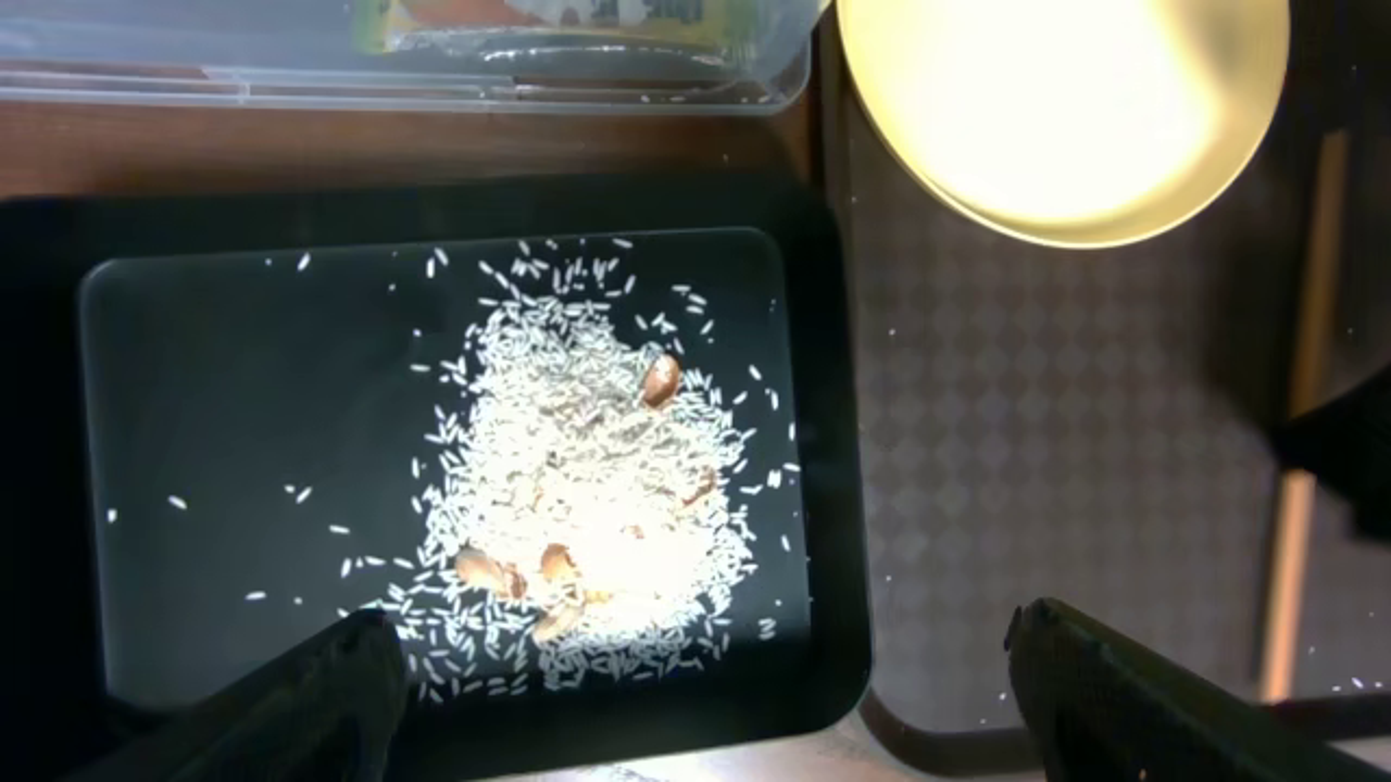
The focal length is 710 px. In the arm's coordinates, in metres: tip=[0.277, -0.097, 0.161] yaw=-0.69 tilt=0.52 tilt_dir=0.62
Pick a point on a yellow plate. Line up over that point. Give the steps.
Yellow plate: pixel (1074, 111)
Going straight down, the gripper lands at: (631, 503)
Offset right in the image ≈ 0.176 m
Offset up in the image ≈ 0.159 m
Image right, in the arm's axes = (cos(yaw), sin(yaw)) = (cos(-0.69), sin(-0.69)) = (0.771, -0.637)
Image up, in the arm's axes = (-sin(yaw), cos(yaw)) = (0.637, 0.771)
Move = offset right × image right + offset up × image up = 0.176 × (0.771, -0.637) + 0.159 × (0.637, 0.771) = (0.237, 0.010) m
Target = tip + move = (0.277, -0.097) + (0.237, 0.010) = (0.514, -0.087) m
Distance to move = √(0.237² + 0.010²) = 0.237 m
Lined up before moving (within 0.02 m)? 0.237 ≥ 0.02, so no
